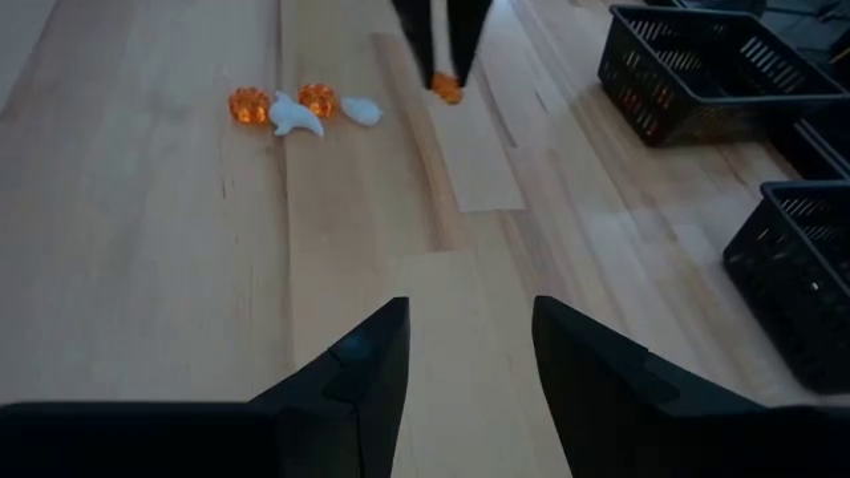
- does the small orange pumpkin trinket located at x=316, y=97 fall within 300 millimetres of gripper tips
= yes
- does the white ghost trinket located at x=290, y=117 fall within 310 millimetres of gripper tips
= yes
